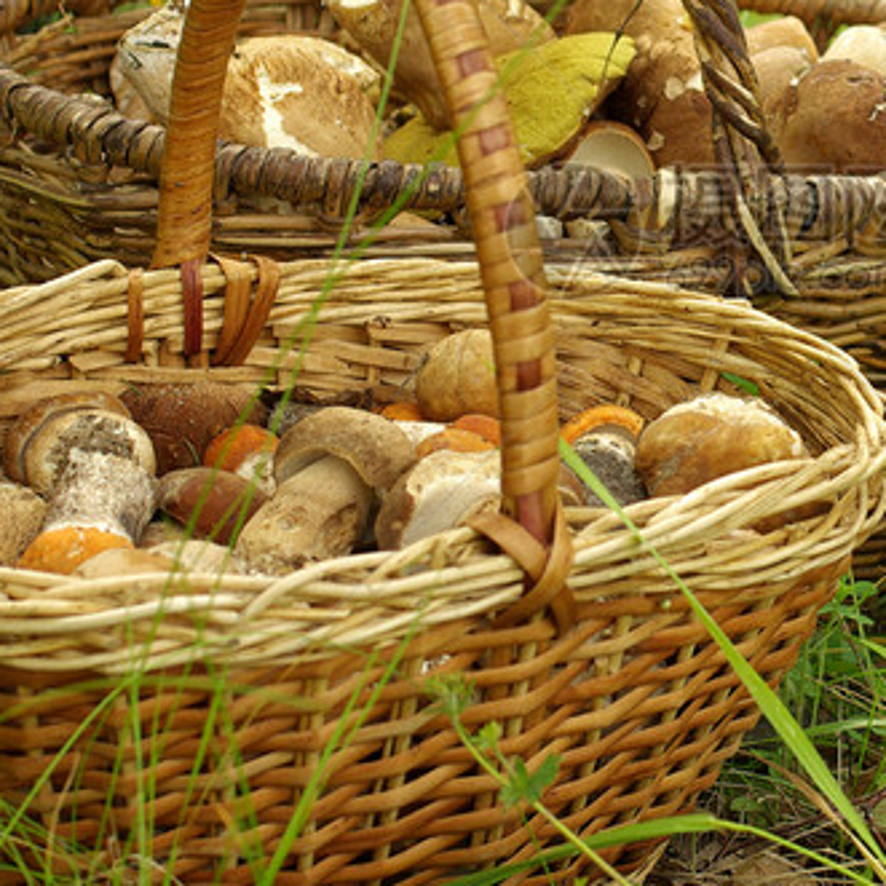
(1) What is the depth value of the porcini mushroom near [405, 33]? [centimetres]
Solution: Roughly 92.9 cm.
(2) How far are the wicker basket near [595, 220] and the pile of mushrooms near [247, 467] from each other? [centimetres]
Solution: Roughly 16.9 cm.
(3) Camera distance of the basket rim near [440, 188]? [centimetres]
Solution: Roughly 83.5 cm.
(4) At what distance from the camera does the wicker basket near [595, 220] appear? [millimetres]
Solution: Roughly 876 mm.
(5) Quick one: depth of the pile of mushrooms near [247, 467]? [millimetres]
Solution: Roughly 795 mm.
